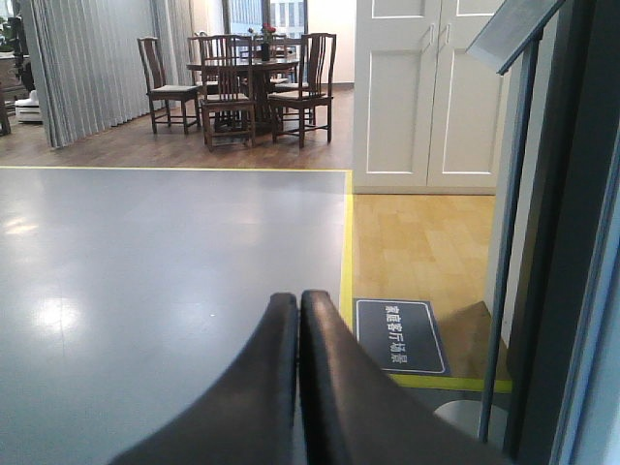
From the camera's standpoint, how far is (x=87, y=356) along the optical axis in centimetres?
167.0

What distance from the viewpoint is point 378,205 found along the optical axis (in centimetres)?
285.7

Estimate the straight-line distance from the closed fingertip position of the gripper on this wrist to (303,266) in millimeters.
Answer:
2075

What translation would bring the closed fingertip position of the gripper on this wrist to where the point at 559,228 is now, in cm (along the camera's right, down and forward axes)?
(24.2, -1.7, 32.7)

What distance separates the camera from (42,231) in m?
2.76

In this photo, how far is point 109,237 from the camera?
2.61 metres

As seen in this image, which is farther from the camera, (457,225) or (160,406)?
(457,225)

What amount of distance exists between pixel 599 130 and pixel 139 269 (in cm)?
211.9

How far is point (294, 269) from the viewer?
2.16 m

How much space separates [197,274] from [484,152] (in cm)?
187.0

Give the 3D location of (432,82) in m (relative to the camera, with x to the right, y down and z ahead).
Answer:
(0.788, -0.769, 2.814)

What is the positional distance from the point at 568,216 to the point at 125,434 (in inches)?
51.67

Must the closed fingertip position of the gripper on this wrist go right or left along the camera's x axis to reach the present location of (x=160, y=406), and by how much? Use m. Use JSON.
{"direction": "left", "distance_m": 0.408}

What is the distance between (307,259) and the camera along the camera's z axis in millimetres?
2256

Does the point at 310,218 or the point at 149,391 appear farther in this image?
the point at 310,218

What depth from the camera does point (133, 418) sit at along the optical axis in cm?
139.5

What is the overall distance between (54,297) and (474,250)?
188.0cm

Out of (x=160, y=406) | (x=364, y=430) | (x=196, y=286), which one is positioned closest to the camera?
(x=364, y=430)

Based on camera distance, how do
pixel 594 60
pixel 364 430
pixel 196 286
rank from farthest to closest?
1. pixel 196 286
2. pixel 594 60
3. pixel 364 430

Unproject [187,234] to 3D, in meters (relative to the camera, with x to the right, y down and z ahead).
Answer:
(-0.596, 0.114, 2.589)

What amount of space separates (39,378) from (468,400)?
4.412ft

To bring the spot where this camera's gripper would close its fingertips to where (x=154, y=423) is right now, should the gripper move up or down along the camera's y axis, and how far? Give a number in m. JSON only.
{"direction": "down", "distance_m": 0.564}

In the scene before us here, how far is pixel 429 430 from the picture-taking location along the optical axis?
6.5cm

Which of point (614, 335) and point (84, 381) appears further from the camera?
point (84, 381)

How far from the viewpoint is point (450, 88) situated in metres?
2.81

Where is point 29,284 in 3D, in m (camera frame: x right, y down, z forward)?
(-1.206, 0.316, 2.174)

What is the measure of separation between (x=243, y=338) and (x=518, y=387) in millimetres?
1265
